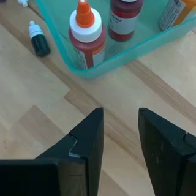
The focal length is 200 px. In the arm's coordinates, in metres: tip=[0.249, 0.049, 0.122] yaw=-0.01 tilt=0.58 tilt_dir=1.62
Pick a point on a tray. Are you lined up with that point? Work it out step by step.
Tray: at (95, 67)
Going straight down, the gripper lands at: (120, 125)
Error right in the image ≈ -0.024 m
Error up in the image ≈ 0.055 m
Image right, in the arm's axes = (cos(yaw), sin(yaw)) = (cos(-0.01), sin(-0.01)) = (1.000, -0.010)
Image up, in the arm's axes = (-sin(yaw), cos(yaw)) = (0.010, 1.000)
Move = error right · image right + error up · image up = -0.024 · (1.000, -0.010) + 0.055 · (0.010, 1.000) = (-0.023, 0.055) m
New position = tip + move = (0.249, 0.049) + (-0.023, 0.055) = (0.226, 0.104) m
Length of the move = √((-0.023)² + 0.055²) = 0.060 m
Lined up (within 0.02 m)? 0.060 ≥ 0.02, so no
